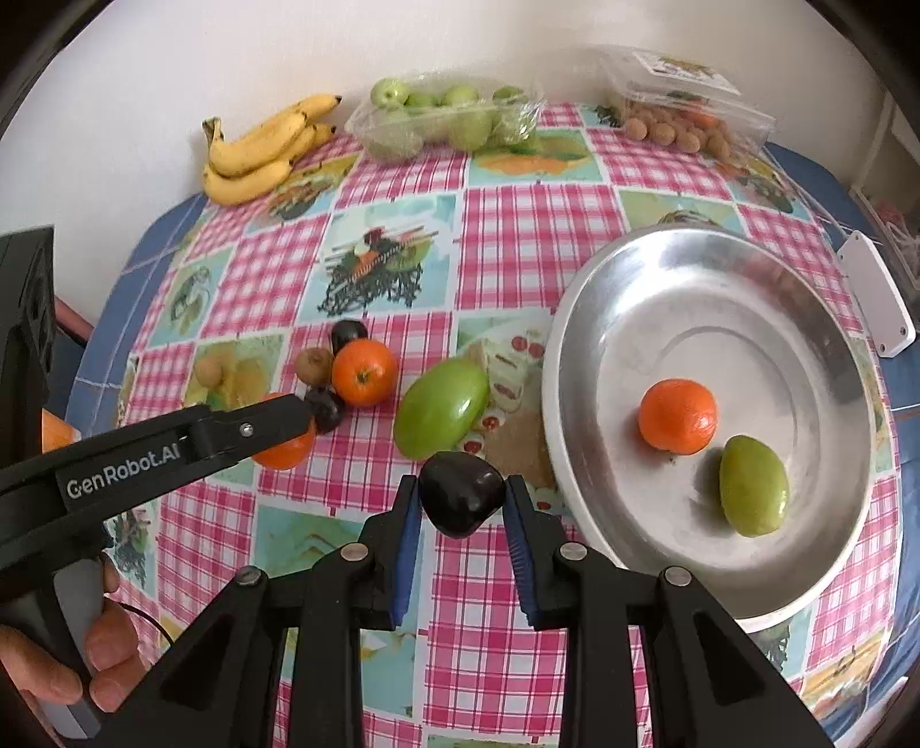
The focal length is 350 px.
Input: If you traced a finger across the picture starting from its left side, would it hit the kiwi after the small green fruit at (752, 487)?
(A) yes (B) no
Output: B
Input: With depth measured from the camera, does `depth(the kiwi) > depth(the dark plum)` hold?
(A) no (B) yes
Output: B
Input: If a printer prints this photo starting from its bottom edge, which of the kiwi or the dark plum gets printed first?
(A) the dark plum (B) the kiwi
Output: A
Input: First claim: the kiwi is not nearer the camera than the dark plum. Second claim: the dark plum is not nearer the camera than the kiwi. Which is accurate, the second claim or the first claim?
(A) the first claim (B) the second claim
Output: A
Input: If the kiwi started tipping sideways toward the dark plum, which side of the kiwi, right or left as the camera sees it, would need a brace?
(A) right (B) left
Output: A
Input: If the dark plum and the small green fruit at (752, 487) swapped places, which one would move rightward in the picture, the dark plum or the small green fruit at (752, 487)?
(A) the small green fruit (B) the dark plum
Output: B
